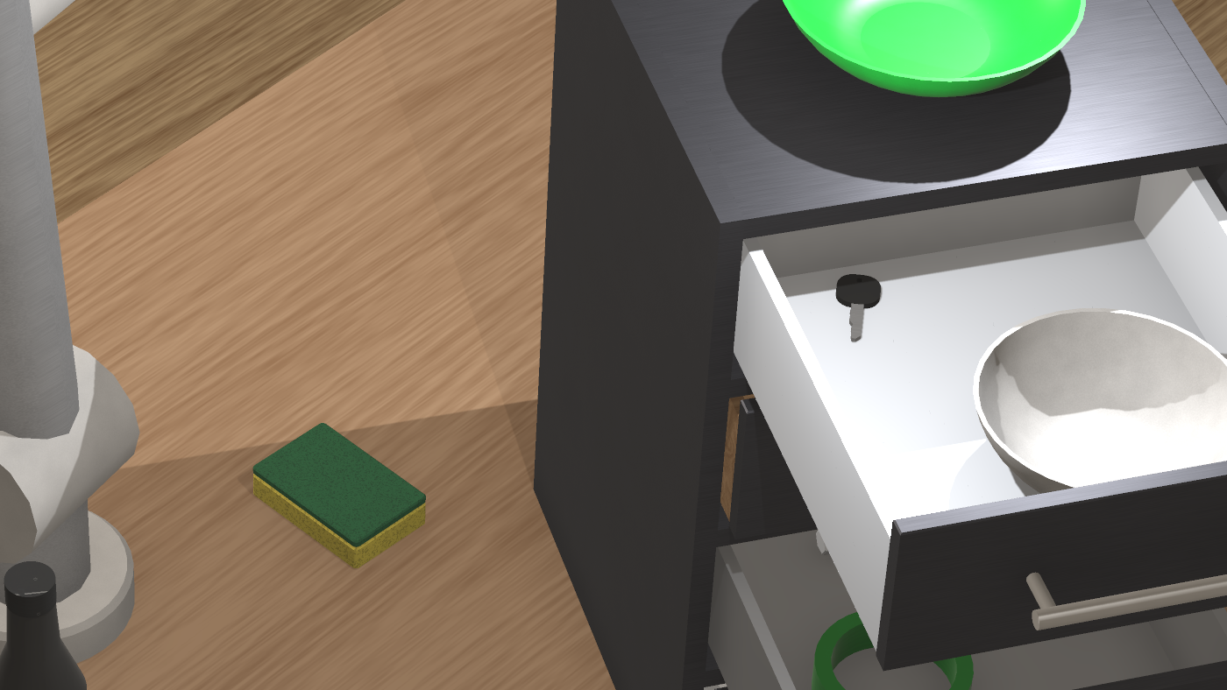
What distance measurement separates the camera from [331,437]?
114.65 inches

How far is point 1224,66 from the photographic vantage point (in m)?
4.810

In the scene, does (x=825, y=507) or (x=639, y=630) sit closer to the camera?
(x=825, y=507)

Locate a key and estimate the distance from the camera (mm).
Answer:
[857, 299], 2503 mm

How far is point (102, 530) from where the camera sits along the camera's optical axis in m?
2.823

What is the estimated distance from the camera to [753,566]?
105.49 inches

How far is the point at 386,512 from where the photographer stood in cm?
285.9

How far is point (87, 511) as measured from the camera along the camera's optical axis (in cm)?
275.6

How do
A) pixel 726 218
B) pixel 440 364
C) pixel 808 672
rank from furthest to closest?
pixel 440 364 > pixel 808 672 > pixel 726 218

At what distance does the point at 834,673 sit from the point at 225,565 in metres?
0.464

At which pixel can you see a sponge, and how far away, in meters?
[339, 495], 2.870 meters

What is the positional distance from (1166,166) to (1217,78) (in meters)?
0.079

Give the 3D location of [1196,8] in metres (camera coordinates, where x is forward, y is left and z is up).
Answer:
(4.889, -0.665, 0.384)

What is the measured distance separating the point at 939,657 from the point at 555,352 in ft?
1.882

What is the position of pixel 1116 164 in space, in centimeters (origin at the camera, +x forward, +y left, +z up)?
(243.2, -28.5, 10.3)

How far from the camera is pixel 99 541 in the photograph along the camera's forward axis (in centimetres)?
281.4

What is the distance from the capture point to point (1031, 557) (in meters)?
2.258

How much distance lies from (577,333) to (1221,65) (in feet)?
7.275

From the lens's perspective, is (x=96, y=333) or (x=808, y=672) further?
(x=96, y=333)
